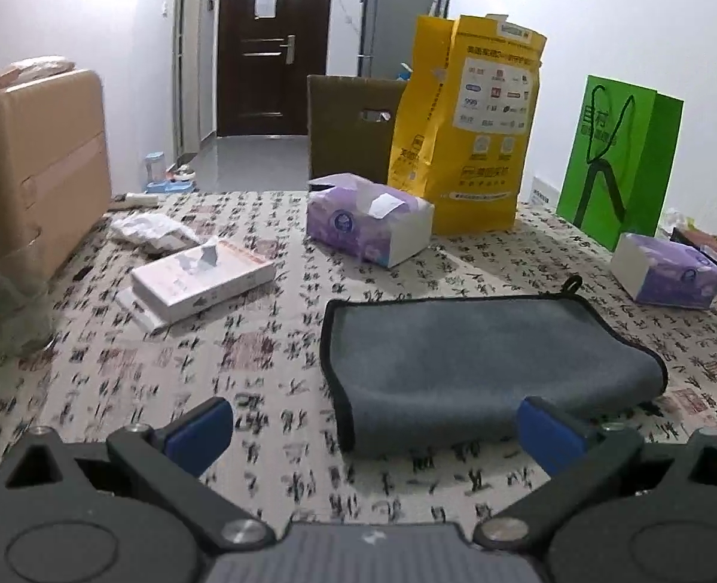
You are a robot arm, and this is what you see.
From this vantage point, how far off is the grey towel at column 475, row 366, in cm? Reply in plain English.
In this image, the depth of the grey towel at column 475, row 366 is roughly 35.6 centimetres.
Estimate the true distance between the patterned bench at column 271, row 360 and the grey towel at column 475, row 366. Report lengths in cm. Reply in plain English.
The segment joining the patterned bench at column 271, row 360 and the grey towel at column 475, row 366 has a length of 17.1 centimetres.
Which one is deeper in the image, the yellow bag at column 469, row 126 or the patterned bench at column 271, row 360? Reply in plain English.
As for the patterned bench at column 271, row 360 and the yellow bag at column 469, row 126, the farther away is the yellow bag.
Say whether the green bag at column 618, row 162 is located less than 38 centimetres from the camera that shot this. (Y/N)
N
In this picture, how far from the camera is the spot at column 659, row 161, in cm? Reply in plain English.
The camera sees the spot at column 659, row 161 at a depth of 56.7 centimetres.
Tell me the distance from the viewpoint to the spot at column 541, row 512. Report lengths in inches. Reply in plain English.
In camera coordinates, the spot at column 541, row 512 has a depth of 2.4 inches.
